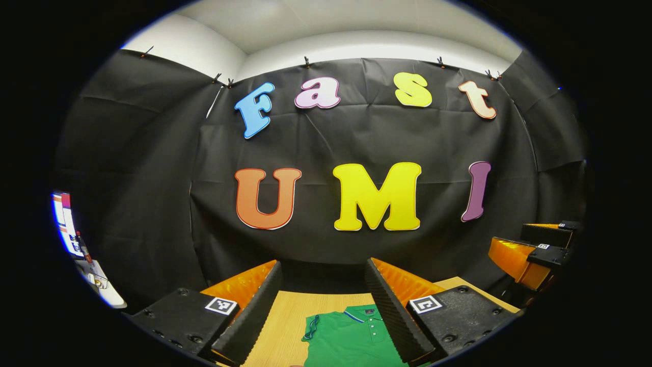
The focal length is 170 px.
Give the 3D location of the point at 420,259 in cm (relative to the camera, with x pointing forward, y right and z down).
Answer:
(50.3, 37.7, 33.2)

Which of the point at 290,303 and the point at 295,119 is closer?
the point at 290,303

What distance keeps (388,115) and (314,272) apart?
722mm

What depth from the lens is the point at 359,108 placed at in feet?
1.782

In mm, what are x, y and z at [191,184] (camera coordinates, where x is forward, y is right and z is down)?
(581, -629, -7)

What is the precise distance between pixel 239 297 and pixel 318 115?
24.74 inches

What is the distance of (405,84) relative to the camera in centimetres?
50.5

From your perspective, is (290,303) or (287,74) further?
(287,74)

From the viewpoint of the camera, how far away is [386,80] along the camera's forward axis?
52.3 cm

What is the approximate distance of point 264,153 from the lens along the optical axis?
584mm

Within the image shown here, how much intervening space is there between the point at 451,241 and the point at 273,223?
2.389 ft

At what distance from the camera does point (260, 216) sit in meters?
0.561

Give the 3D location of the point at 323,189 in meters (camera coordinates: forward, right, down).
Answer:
(0.548, -0.006, 0.017)

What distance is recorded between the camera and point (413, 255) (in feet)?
1.657

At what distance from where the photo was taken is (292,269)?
535 mm

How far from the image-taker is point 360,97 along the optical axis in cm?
54.4

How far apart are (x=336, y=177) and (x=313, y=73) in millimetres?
569

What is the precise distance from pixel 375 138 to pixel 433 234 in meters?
0.460

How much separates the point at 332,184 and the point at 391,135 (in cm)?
29.0

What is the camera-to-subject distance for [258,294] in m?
0.075
